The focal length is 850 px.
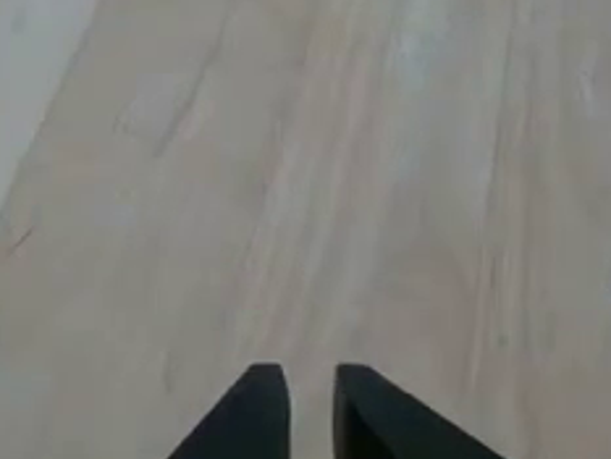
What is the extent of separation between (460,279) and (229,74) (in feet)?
0.208

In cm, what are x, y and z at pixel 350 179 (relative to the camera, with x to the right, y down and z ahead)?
(0.8, -1.0, 17.5)

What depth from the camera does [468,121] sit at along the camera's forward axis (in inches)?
7.53

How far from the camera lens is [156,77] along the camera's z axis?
0.568 ft

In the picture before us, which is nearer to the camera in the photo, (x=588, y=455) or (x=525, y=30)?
(x=588, y=455)

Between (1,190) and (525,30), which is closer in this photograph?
(1,190)

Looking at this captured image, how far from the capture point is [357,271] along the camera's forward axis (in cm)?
16.5

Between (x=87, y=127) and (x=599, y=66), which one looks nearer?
(x=87, y=127)

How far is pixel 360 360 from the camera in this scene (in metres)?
0.157

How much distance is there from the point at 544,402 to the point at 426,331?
0.026 meters

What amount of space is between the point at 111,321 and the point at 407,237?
6.2cm

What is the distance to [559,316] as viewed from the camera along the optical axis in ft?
0.571

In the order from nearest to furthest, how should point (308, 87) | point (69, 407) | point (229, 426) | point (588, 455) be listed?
1. point (229, 426)
2. point (69, 407)
3. point (588, 455)
4. point (308, 87)

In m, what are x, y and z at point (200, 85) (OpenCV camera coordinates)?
(-0.022, -0.030, 0.176)

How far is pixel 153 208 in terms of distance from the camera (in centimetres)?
15.9

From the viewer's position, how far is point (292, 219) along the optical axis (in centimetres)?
16.7

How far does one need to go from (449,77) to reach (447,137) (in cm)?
1.7

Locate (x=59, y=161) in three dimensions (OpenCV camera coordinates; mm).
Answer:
(-47, -13, 158)

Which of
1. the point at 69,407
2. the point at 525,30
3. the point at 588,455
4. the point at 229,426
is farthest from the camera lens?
the point at 525,30

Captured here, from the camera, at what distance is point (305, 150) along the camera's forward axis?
0.574ft

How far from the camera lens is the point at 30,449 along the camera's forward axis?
0.430 ft

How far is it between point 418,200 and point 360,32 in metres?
0.044
